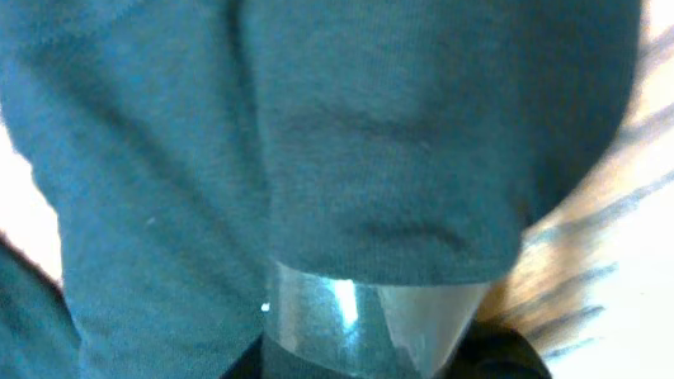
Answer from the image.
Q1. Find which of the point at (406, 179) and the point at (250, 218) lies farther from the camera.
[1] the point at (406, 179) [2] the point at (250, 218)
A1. [2]

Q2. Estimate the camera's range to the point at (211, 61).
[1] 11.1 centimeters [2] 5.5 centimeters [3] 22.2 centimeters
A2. [1]

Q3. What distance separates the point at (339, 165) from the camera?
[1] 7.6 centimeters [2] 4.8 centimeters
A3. [1]

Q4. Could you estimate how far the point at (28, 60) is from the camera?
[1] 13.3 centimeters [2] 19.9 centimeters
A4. [1]

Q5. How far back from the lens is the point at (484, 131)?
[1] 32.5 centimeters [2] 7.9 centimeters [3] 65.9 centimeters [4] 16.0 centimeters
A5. [2]

